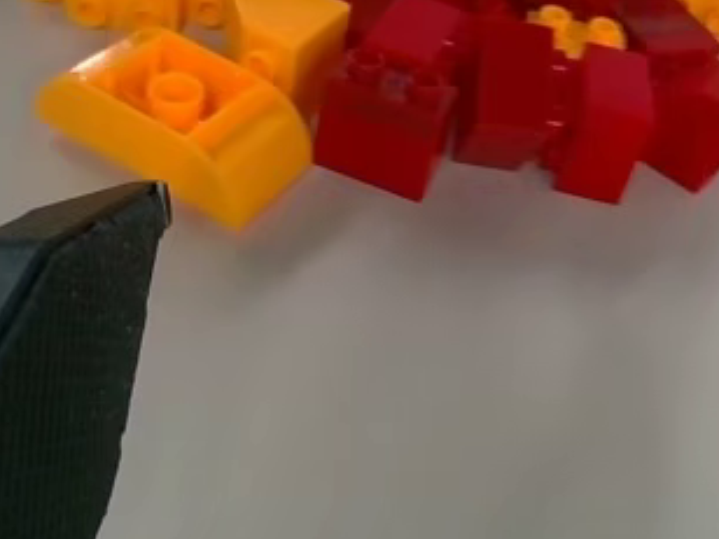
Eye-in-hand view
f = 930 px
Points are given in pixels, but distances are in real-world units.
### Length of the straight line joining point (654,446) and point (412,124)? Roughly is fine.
The Euclidean distance from point (654,446) to point (412,124) measures 0.09 metres.

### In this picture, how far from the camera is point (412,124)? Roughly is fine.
Seen from the camera, point (412,124) lies at a depth of 0.23 metres.

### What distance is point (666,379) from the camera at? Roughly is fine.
Point (666,379) lies at roughly 0.21 metres from the camera.

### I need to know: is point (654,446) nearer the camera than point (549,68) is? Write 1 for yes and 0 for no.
1

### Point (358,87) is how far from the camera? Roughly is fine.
Relative to the camera, point (358,87) sits at a depth of 0.22 metres.

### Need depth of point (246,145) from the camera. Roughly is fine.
Point (246,145) appears at a camera distance of 0.22 metres.

